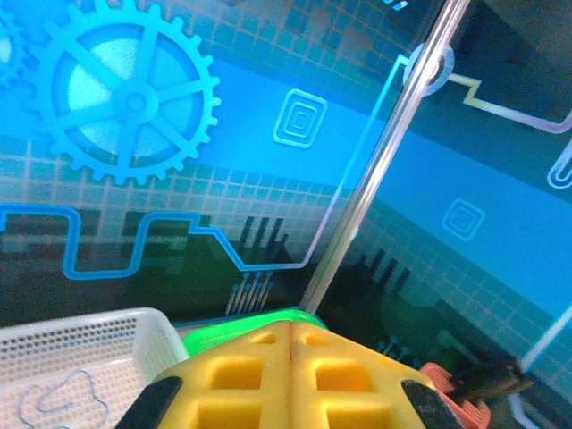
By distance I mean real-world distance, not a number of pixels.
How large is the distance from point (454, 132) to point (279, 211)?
436 millimetres

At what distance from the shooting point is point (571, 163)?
2.001ft

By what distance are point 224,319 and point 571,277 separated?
0.76 meters

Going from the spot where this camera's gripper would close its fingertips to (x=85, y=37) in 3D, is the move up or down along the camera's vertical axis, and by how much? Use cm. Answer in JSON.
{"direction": "up", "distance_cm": 27.7}

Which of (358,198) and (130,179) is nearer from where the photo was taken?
(130,179)

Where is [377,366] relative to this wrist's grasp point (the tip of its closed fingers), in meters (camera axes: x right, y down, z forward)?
(0.017, -0.004, -0.026)

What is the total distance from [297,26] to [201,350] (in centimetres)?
65.3

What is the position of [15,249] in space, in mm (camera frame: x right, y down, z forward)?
(-441, 58, 561)

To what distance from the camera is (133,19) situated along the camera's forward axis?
1.614 feet

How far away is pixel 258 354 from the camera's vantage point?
0.07 metres

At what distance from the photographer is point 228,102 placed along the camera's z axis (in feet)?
2.08

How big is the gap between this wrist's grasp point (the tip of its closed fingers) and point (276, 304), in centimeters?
96.6

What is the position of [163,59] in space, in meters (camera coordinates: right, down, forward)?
(-0.192, -0.242, 0.540)

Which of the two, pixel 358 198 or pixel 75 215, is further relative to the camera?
pixel 358 198

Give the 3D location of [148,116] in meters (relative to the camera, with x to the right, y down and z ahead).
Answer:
(-0.227, -0.161, 0.572)

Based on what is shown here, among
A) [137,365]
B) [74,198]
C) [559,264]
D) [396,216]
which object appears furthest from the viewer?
[396,216]

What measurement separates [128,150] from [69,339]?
13.71 inches

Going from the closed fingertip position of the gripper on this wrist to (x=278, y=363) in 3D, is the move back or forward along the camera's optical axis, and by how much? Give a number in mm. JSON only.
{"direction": "back", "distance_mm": 25}

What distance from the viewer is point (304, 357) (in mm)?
71

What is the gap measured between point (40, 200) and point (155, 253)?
0.759ft

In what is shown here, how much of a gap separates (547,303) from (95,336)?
2.736ft

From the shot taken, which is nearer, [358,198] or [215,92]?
[215,92]

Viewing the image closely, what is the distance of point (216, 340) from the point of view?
73.4 cm

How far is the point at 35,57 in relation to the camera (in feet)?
1.50

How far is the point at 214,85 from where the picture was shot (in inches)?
23.76

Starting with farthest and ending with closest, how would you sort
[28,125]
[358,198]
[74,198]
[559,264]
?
[358,198]
[559,264]
[74,198]
[28,125]

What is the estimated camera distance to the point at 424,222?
0.82m
